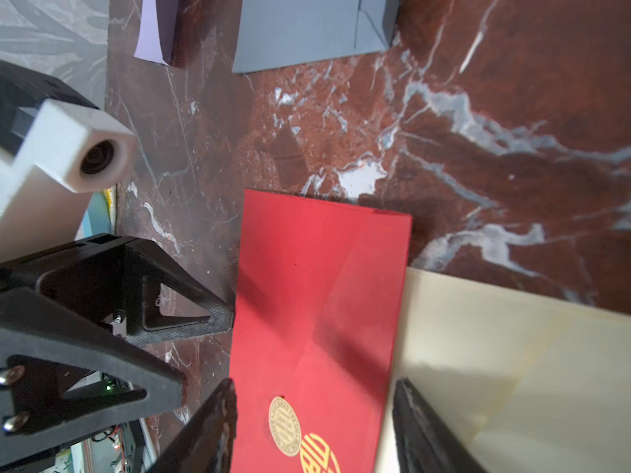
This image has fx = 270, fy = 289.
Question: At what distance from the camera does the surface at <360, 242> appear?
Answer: 10.7 cm

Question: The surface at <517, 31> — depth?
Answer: 7.4 cm

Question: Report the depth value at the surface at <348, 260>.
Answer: 11.1 cm

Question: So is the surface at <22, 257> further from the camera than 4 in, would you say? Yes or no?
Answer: Yes

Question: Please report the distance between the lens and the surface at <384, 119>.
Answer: 10.1 cm

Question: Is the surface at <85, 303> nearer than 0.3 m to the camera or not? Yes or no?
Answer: Yes

